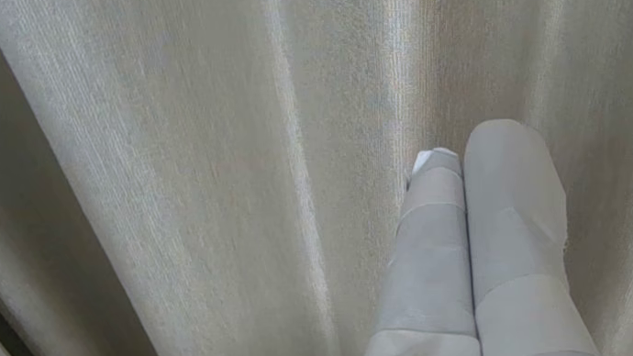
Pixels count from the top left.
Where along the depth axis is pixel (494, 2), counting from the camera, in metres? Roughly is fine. 0.20 m.
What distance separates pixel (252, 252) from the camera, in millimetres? 250 mm.
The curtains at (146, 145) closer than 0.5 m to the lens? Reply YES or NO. YES.
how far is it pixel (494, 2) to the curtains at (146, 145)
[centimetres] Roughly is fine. 15 cm.
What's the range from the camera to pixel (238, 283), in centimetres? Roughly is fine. 27 cm.
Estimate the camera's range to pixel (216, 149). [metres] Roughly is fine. 0.26 m.
